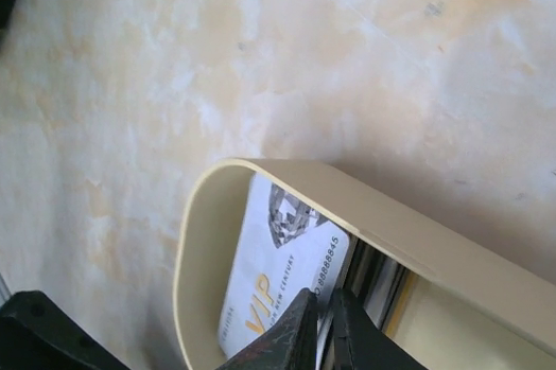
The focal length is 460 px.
Input: Robot, how far are your fingertips from the credit cards at pixel 281,258 (inches)? Number only.
Output: 0.9
Input: How far do I shift left or right to line up with the tray at pixel 482,268 (inches)? Number only. Positive means right.
Output: 1.7
